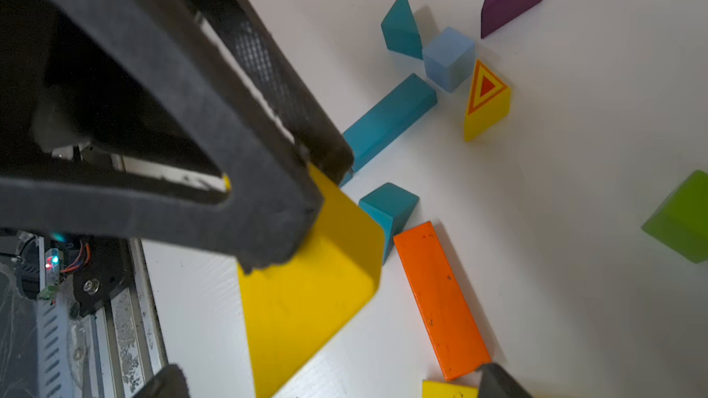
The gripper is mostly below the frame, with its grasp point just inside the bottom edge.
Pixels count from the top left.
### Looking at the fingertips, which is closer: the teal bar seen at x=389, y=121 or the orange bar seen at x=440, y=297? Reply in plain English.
The orange bar — that one's closer.

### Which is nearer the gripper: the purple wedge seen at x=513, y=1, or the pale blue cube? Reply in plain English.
Go with the pale blue cube.

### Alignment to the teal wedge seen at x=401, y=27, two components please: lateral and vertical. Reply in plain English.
The offset is 2.6 inches to the right and 2.6 inches up.

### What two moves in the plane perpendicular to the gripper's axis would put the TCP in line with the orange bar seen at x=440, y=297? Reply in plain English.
The alignment correction needed for the orange bar seen at x=440, y=297 in the end effector's frame is 2.9 inches to the right and 2.8 inches down.

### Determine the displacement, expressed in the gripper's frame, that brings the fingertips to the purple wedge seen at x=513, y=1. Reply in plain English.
The hand-frame displacement from the fingertips to the purple wedge seen at x=513, y=1 is 6.0 inches to the right, 3.4 inches up and 10.3 inches forward.

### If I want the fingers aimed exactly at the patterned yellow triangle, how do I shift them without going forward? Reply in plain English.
Just 4.5 inches to the right and 1.1 inches up.

